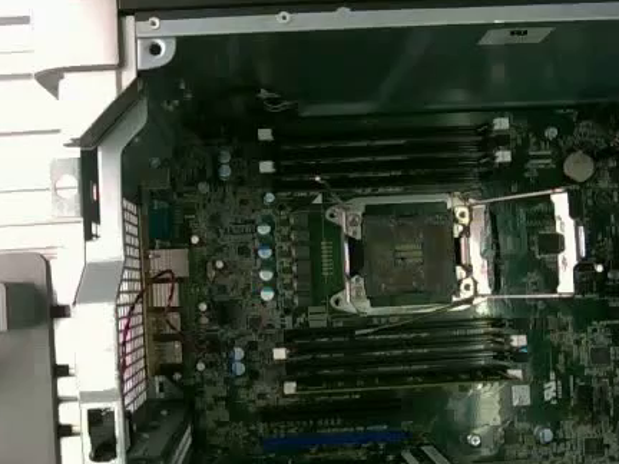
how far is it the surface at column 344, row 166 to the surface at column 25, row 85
Around 8.8 inches
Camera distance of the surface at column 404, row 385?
Around 14.2 inches
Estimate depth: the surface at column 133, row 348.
Around 11.5 inches
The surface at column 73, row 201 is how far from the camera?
Around 8.8 inches
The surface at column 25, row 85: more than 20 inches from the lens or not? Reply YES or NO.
NO
